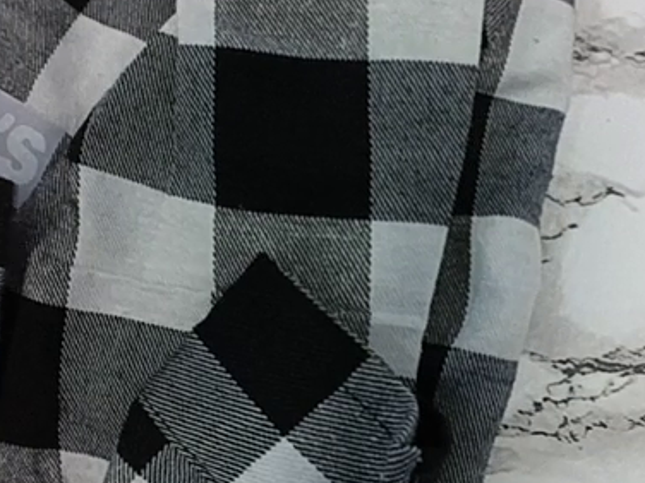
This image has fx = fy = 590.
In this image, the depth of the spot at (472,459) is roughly 0.132 metres.
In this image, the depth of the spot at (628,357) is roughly 0.144 metres.
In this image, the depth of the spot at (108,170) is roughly 0.148 metres.
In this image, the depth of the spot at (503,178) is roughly 0.142 metres.
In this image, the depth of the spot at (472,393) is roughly 0.134 metres.
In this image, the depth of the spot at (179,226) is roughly 0.147 metres.
